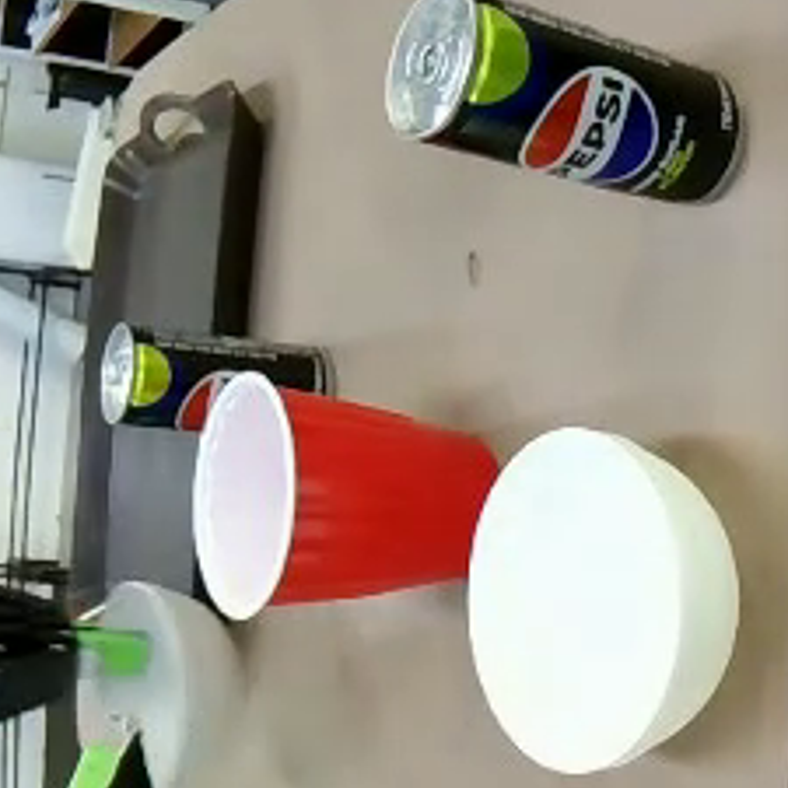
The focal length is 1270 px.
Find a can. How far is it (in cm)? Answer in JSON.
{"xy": [495, 78], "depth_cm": 36.6}
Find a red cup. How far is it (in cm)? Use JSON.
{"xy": [334, 499], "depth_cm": 46.8}
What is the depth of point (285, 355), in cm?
67.9
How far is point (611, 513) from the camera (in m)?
0.405
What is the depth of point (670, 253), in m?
0.451
